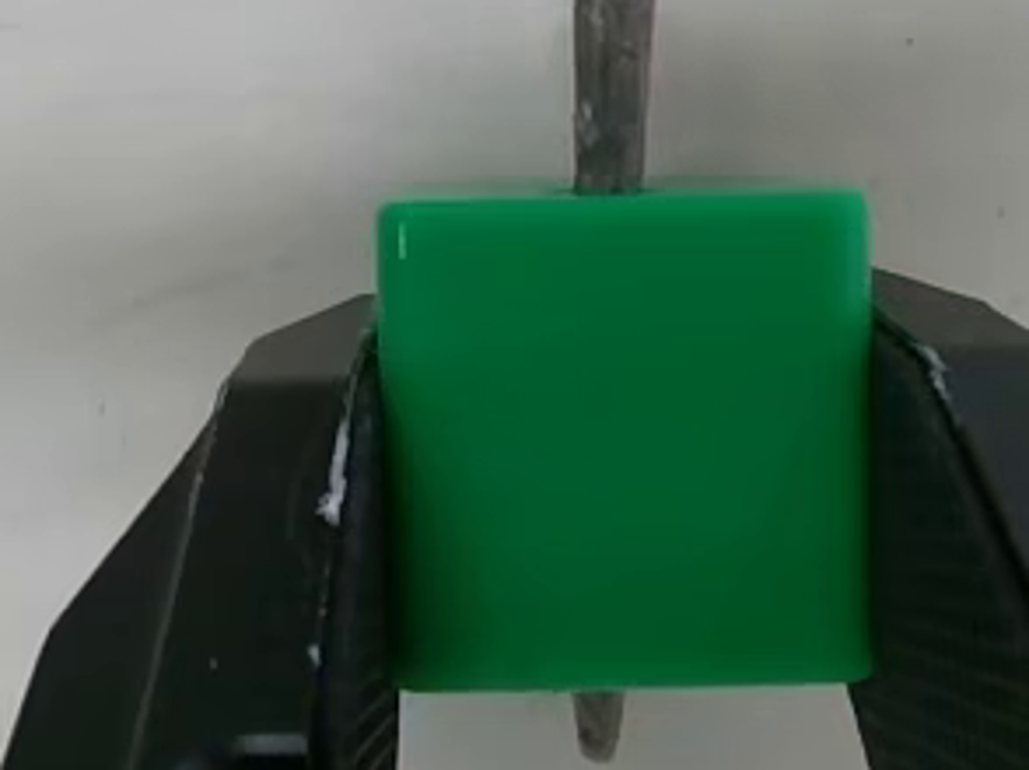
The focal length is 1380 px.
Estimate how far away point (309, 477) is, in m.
0.069
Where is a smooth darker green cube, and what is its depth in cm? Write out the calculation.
Position in the image: (624, 428)
Opposite edges: (623, 199), (637, 689)
Size in the image = √((637 - 623)² + (689 - 199)²) = 490 px
True size ≈ 2.9 cm
Distance = focal length × true size / size in the image = 1380 × 2.9 / 490 = 8.2 cm
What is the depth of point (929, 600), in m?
0.070
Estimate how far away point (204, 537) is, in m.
0.066
